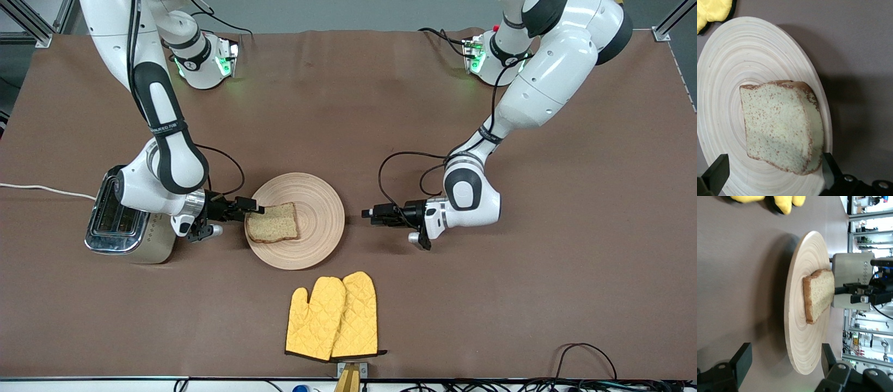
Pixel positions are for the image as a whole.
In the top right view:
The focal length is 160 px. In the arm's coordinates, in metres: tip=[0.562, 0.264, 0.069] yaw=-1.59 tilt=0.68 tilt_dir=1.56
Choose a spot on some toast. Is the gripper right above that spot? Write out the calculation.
Toast: pixel (777, 130)
Spot straight below the gripper: (786, 149)
Error right in the image ≈ -0.015 m
Error up in the image ≈ 0.019 m
Image right, in the arm's axes = (cos(yaw), sin(yaw)) = (cos(-1.59), sin(-1.59)) = (-0.019, -1.000)
Image up, in the arm's axes = (-sin(yaw), cos(yaw)) = (1.000, -0.019)
Move = error right × image right + error up × image up = -0.015 × (-0.019, -1.000) + 0.019 × (1.000, -0.019) = (0.019, 0.015) m
Target = tip + move = (0.562, 0.264) + (0.019, 0.015) = (0.581, 0.279) m
Distance to move = √(0.019² + 0.015²) = 0.024 m
Lined up (within 0.02 m)? 0.024 ≥ 0.02, so no
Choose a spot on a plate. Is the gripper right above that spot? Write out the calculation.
Plate: pixel (724, 81)
Spot straight below the gripper: (786, 149)
Error right in the image ≈ -0.165 m
Error up in the image ≈ 0.076 m
Image right, in the arm's axes = (cos(yaw), sin(yaw)) = (cos(-1.59), sin(-1.59)) = (-0.019, -1.000)
Image up, in the arm's axes = (-sin(yaw), cos(yaw)) = (1.000, -0.019)
Move = error right × image right + error up × image up = -0.165 × (-0.019, -1.000) + 0.076 × (1.000, -0.019) = (0.079, 0.164) m
Target = tip + move = (0.562, 0.264) + (0.079, 0.164) = (0.641, 0.428) m
Distance to move = √(0.079² + 0.164²) = 0.182 m
Lined up (within 0.02 m)? 0.182 ≥ 0.02, so no
